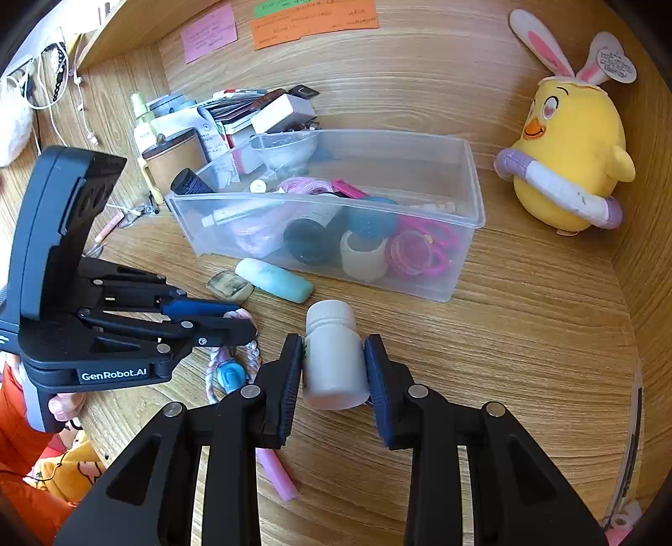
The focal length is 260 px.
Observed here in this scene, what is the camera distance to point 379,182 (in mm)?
285

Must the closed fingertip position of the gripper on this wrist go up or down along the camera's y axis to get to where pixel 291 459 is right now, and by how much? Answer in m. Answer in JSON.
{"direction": "down", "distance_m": 0.062}

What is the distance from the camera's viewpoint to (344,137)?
0.844 ft

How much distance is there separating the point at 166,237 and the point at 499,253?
393 millimetres

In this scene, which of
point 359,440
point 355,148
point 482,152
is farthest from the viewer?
point 482,152

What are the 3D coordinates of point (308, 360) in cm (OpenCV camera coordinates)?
(-1.0, 3.6, 11.0)

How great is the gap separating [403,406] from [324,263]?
136mm

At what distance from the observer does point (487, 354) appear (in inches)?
5.50

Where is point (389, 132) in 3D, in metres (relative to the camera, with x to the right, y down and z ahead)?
(0.061, -0.152, 0.235)

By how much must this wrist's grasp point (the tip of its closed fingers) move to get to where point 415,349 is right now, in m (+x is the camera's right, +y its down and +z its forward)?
(0.052, 0.008, 0.024)

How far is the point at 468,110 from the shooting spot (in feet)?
0.858

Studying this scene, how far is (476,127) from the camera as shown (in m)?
0.274

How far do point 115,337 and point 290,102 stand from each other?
341 millimetres

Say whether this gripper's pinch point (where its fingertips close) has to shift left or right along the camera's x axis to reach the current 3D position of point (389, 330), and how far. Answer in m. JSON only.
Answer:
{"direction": "right", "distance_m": 0.038}

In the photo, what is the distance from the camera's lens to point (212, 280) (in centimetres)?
20.9

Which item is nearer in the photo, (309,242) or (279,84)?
(309,242)

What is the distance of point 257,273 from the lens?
7.98 inches

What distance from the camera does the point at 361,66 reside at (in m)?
0.275

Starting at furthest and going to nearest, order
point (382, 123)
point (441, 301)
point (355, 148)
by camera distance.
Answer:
point (382, 123)
point (355, 148)
point (441, 301)

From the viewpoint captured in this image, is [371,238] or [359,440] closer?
[359,440]

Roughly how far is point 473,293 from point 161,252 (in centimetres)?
34.1

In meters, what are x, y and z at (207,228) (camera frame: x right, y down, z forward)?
(-0.114, -0.047, 0.217)

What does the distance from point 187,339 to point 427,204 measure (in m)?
0.254

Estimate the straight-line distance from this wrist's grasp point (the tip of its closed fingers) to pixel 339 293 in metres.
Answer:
0.070

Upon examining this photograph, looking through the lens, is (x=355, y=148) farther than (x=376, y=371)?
Yes

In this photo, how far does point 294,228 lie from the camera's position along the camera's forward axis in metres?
0.176

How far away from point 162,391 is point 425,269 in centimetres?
20.5
